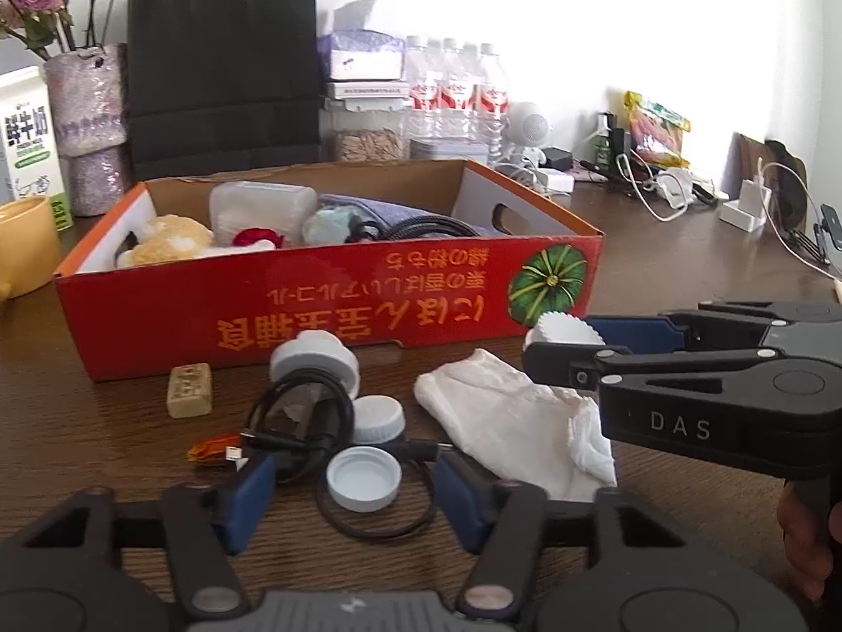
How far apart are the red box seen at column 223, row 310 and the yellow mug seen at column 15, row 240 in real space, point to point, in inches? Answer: 10.5 in.
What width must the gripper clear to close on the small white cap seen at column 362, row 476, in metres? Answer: 0.030 m.
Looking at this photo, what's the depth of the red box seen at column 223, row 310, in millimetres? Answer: 238 mm.
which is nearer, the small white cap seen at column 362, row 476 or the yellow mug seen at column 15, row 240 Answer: The small white cap.
